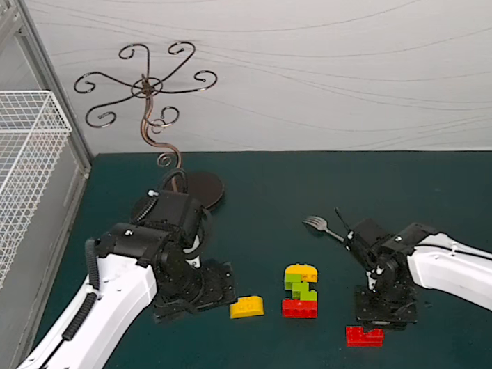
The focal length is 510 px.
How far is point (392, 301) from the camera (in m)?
0.784
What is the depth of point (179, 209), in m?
0.659
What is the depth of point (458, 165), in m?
1.245
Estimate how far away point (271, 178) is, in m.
1.216
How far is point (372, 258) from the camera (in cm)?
75.7
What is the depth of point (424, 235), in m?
0.698
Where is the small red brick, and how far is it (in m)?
(294, 308), 0.959 m
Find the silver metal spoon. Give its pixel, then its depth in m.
(319, 223), 1.102 m
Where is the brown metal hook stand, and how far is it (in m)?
(207, 190), 1.141 m
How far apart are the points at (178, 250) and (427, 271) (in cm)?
31.2
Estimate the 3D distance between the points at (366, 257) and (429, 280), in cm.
12.9
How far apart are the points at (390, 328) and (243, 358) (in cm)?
27.4
